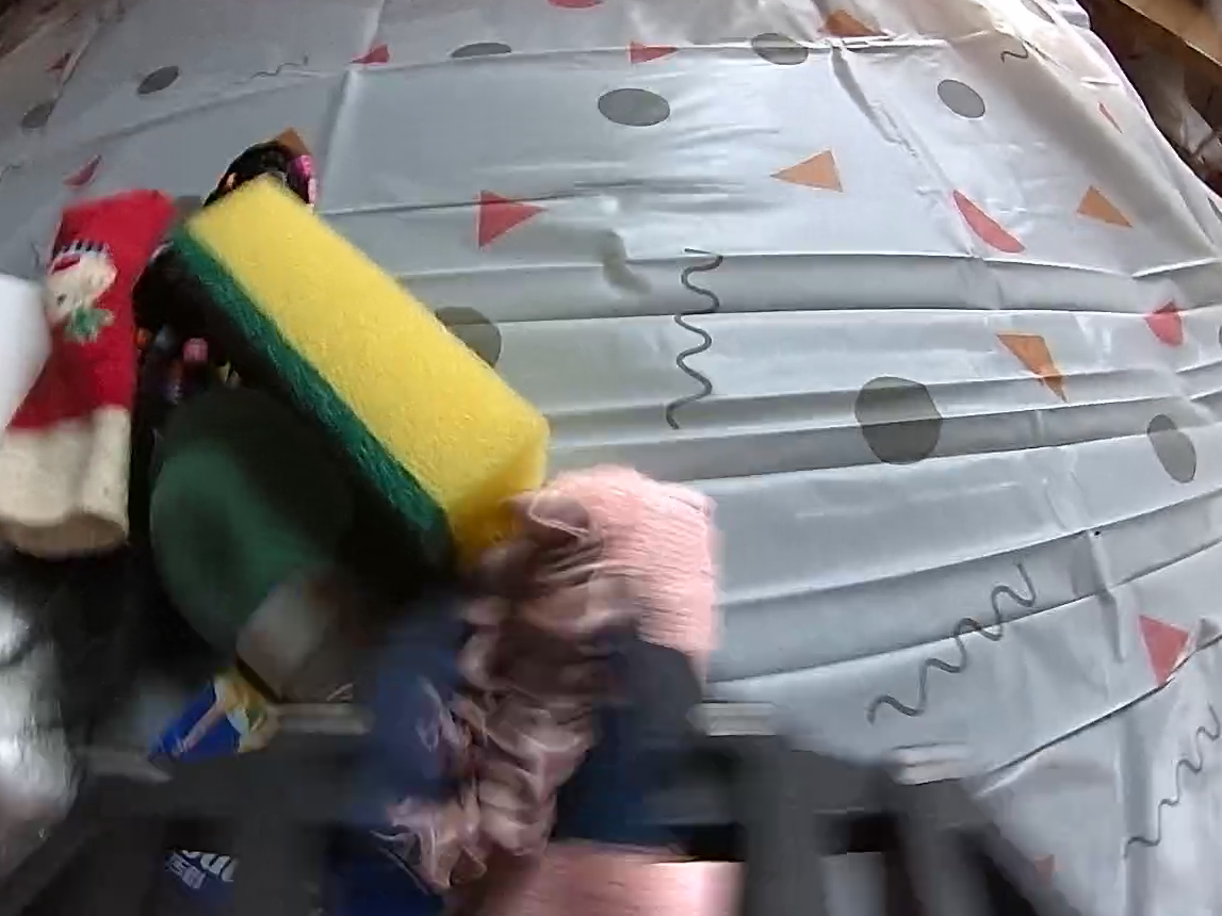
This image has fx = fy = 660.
Which of the image's two halves, left or right, should you print if you want the sponge located at column 419, row 415 out of the print?
right

Would the NumPy slice img[:, img.shape[1] // 2:] include the sponge located at column 419, row 415?
no

